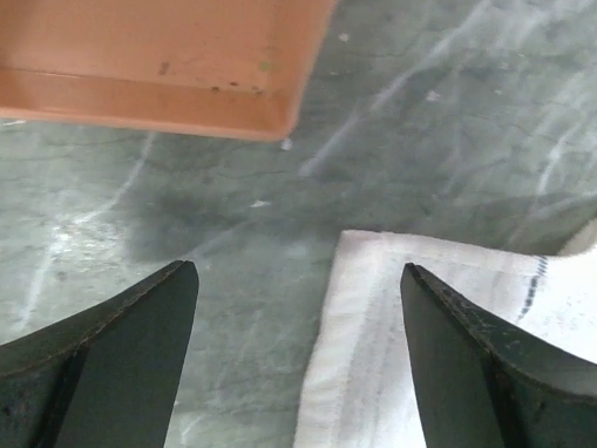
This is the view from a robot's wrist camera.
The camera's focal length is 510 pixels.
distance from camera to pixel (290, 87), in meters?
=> About 0.10 meters
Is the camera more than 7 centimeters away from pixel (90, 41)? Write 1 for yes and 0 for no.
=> 1
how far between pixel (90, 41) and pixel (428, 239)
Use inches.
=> About 5 inches
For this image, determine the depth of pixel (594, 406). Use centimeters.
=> About 5 centimeters
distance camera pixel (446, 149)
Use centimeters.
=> About 16 centimeters
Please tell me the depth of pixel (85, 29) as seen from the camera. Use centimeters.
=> About 13 centimeters
